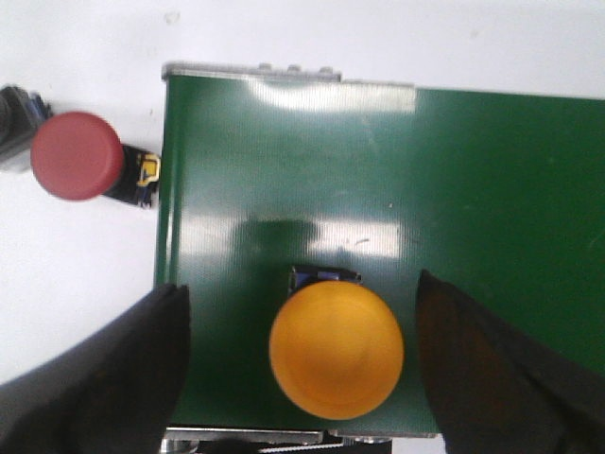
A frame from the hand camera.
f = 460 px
greater camera distance (the spot at 489,277, the spot at 395,355): spot at 489,277
the spot at 58,162 vs the spot at 292,24 nearer: spot at 58,162
deeper of the spot at 351,63 and the spot at 512,344: spot at 351,63
dist the spot at 292,24 to the spot at 512,344 (inches): 9.4
the spot at 233,377 z distance from camera (inches): 7.9
